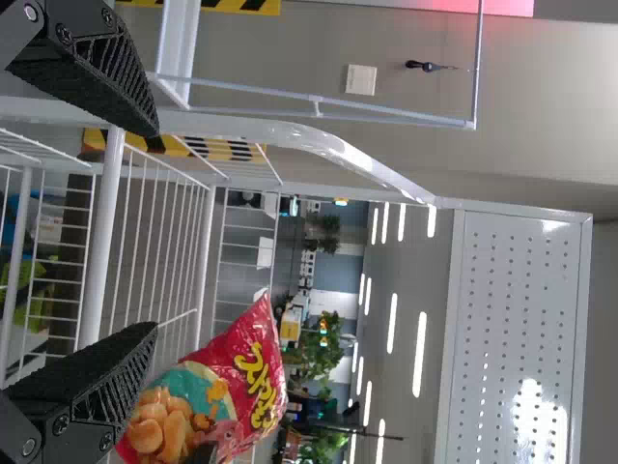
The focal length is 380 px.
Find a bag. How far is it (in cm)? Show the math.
Pixel: (241, 373)
Opposite edges: (182, 358), (250, 447)
Span in the image = √((250 - 182)² + (447 - 358)²) = 112 px
Physical span ≈ 12.8 cm
Depth = focal length · physical span / span in the image = 380 · 12.8 / 112 = 43.4 cm
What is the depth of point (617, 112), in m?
1.505
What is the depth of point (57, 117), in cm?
28.2
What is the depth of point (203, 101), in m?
1.575
